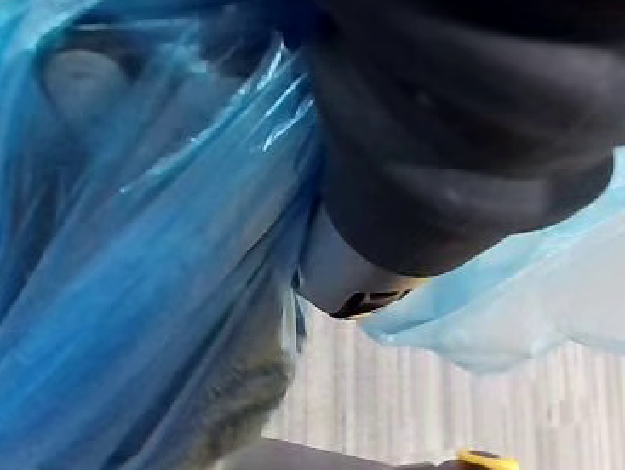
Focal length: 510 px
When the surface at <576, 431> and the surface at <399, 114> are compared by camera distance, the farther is the surface at <576, 431>.
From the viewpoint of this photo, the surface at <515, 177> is 2.7 inches away.
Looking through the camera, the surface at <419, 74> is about 2.4 inches away.
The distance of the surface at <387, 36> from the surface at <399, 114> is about 0.4 inches.
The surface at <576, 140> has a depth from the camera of 2.4 inches.
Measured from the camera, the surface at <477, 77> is 2.3 inches away.
